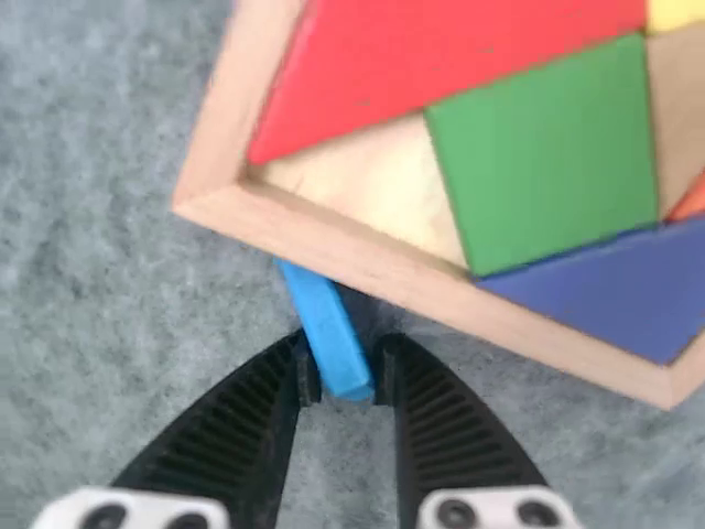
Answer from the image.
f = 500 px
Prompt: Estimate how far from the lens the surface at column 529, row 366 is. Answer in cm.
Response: Approximately 12.1 centimetres

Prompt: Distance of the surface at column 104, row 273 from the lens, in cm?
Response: Approximately 11.0 centimetres

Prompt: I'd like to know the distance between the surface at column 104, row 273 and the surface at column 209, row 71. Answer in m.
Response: Approximately 0.051 metres

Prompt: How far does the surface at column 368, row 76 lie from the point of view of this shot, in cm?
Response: Approximately 8.2 centimetres

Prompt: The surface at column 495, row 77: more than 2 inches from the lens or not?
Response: Yes

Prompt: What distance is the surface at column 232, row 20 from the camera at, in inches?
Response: Approximately 3.4 inches

